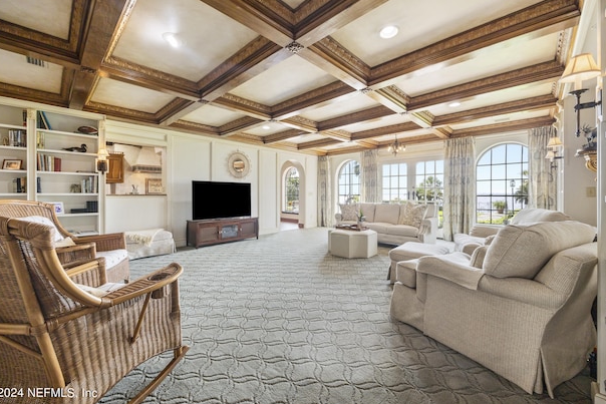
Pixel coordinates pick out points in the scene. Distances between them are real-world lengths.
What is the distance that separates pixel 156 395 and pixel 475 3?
3516mm

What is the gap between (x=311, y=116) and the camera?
5283 millimetres

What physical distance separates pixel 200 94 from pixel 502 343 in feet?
13.6

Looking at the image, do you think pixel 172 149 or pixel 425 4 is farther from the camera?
pixel 172 149

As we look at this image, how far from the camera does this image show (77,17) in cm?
224

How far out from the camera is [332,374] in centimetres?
165

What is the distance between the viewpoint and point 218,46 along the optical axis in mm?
2709

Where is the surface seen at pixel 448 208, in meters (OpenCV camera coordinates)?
(3.55, 0.14, 6.27)

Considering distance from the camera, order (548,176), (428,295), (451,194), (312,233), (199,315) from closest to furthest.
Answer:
1. (428,295)
2. (199,315)
3. (548,176)
4. (451,194)
5. (312,233)

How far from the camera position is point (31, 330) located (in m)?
0.97

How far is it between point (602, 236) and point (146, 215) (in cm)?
620

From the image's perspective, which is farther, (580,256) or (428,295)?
(428,295)

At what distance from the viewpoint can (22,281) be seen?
0.94 m

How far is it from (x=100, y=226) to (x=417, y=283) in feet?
15.7

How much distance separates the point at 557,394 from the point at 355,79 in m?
3.14

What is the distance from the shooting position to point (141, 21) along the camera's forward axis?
90.9 inches

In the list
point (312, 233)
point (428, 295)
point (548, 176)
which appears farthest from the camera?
point (312, 233)

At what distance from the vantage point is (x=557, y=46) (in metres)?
2.67

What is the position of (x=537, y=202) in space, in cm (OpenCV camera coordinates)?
(471, 0, 515)

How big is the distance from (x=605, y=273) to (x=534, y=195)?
5.04 m

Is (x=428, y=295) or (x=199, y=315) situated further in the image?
(x=199, y=315)

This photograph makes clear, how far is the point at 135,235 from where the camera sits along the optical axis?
4.57 metres

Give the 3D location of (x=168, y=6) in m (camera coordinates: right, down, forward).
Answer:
(-1.10, -1.59, 2.12)
